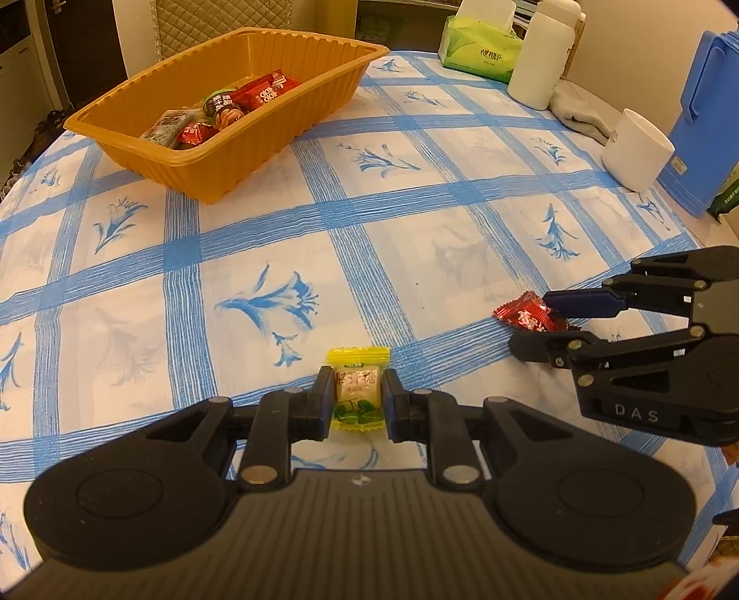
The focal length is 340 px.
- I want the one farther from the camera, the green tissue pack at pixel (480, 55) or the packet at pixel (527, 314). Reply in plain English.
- The green tissue pack is deeper.
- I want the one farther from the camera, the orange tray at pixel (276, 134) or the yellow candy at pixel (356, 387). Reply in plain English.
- The orange tray is deeper.
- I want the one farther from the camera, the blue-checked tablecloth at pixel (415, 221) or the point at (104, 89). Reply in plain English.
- The point at (104, 89) is deeper.
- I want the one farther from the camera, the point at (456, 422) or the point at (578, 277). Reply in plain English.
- The point at (578, 277) is deeper.
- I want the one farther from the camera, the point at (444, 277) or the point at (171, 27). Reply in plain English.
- The point at (171, 27) is deeper.
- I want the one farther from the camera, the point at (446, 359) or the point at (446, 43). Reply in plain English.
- The point at (446, 43) is deeper.
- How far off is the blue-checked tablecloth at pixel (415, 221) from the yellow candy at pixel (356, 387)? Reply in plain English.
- Around 140 millimetres, point to point.
